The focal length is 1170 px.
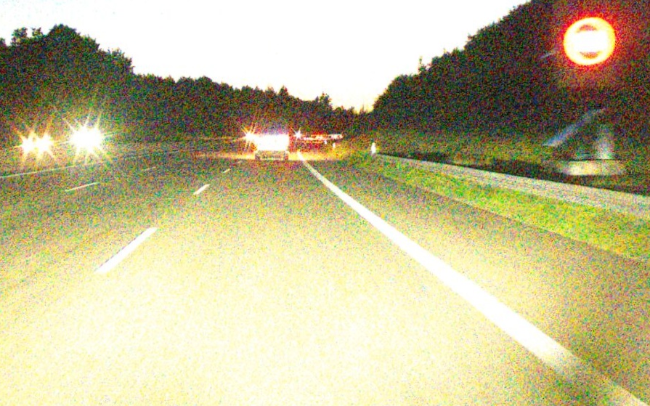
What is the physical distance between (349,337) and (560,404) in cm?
242

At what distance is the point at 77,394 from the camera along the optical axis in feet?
23.0

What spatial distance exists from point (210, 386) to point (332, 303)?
11.9 ft

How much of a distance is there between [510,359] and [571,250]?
27.9ft

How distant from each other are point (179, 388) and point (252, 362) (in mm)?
967

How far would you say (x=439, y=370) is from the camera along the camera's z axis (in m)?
7.95

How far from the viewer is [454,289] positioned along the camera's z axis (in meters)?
12.3

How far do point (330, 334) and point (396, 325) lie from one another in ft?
2.52

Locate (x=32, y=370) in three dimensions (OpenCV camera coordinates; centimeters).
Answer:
(-191, 104, 766)

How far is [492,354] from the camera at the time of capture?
852 cm

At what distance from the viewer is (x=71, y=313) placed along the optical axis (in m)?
10.1

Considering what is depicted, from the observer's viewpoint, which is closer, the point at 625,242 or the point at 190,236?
the point at 625,242

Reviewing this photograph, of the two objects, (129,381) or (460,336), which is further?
(460,336)

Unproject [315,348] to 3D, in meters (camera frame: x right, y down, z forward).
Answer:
(-0.07, 1.01, 8.61)

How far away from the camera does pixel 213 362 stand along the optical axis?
806cm

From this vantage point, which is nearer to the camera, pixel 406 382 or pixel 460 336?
pixel 406 382

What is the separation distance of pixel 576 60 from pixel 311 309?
17.4 m

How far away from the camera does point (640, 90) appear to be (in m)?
38.8

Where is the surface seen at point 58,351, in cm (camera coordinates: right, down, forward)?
(-190, 101, 836)

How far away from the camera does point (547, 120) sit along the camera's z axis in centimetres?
4550

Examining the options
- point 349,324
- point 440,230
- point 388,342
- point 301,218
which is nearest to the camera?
point 388,342

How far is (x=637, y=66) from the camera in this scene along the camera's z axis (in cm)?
4221

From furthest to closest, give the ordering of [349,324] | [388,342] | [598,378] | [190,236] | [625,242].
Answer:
[190,236] → [625,242] → [349,324] → [388,342] → [598,378]
